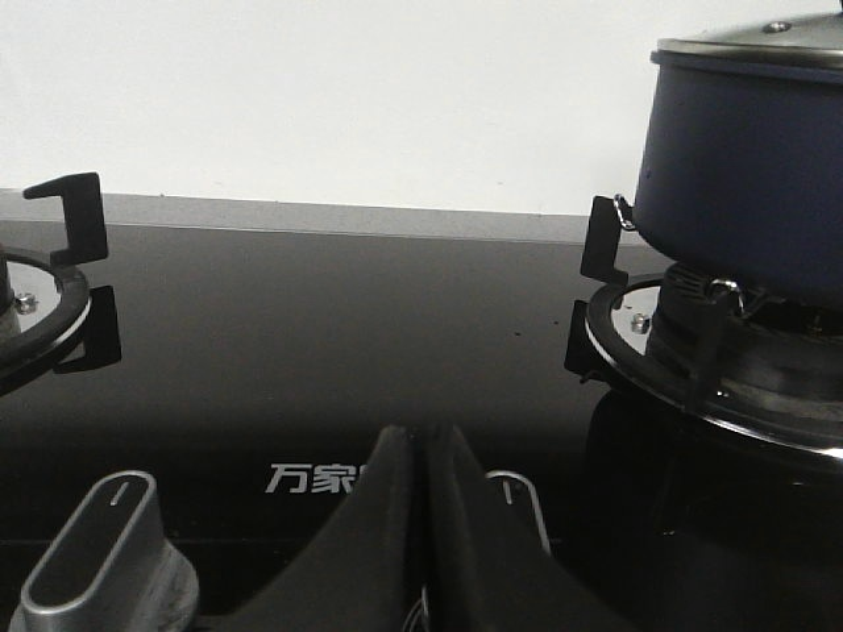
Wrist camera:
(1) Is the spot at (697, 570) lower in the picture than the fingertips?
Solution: Yes.
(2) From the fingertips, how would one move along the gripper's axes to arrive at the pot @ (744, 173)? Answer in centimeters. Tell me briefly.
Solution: 12.8 centimetres right, 2.5 centimetres up and 15.5 centimetres forward in the hand's frame.
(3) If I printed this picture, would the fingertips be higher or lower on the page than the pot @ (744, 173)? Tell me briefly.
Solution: In the picture, the fingertips appear lower than the pot @ (744, 173).
